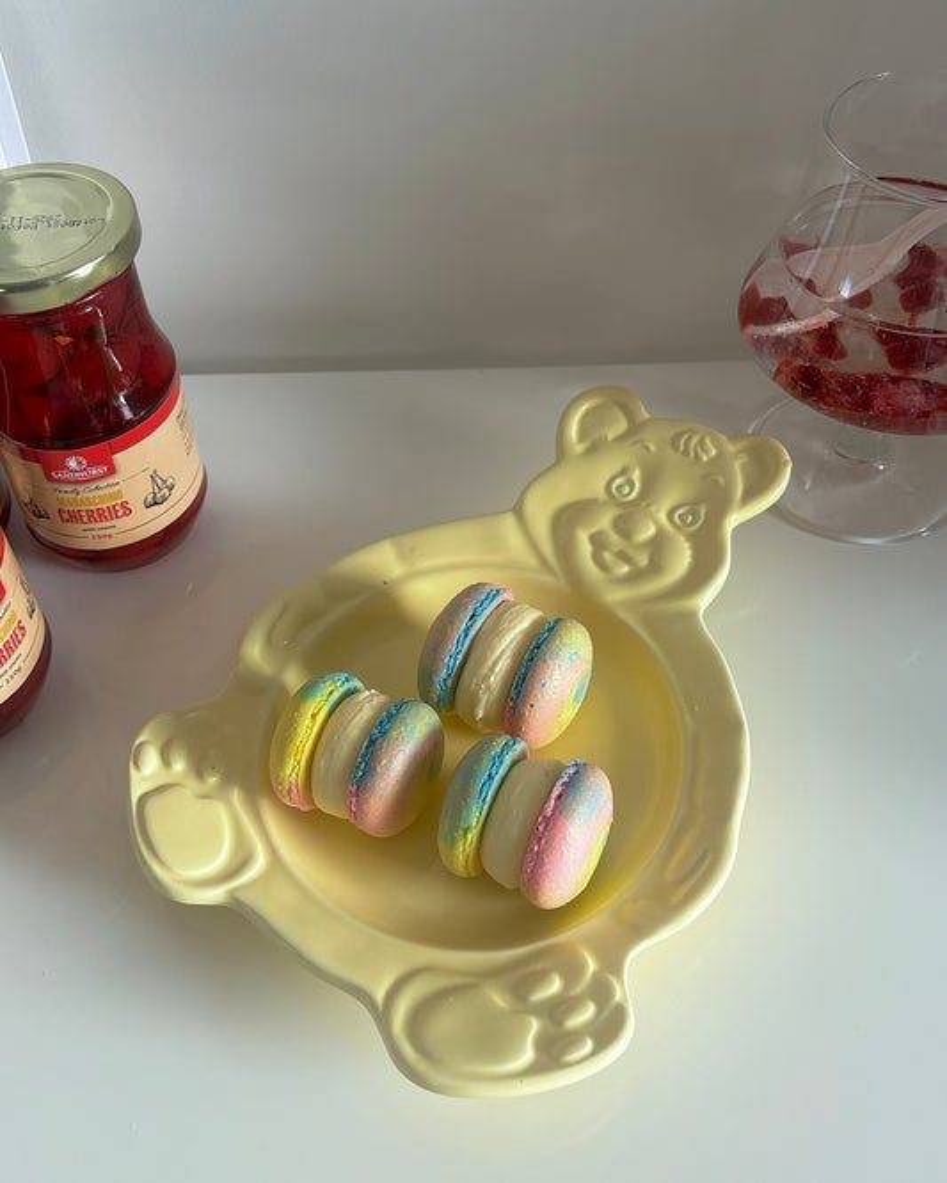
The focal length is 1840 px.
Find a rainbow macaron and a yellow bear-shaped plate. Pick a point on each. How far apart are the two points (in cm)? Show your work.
Rainbow macaron: at (525, 821), depth: about 57.1 cm
Yellow bear-shaped plate: at (633, 723), depth: about 64.7 cm
Difference across the image: about 4.7 cm
Depth difference = 64.7 - 57.1 = 7.6 cm
Distance = sqrt(difference across the image^2 + depth difference^2) = sqrt(4.7^2 + 7.6^2) = 8.9 cm
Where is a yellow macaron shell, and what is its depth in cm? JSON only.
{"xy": [304, 734], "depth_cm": 59.3}
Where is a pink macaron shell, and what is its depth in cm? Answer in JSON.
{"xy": [567, 837], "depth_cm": 56.4}
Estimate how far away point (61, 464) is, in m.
0.642
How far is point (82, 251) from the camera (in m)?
0.604
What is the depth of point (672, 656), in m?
0.644
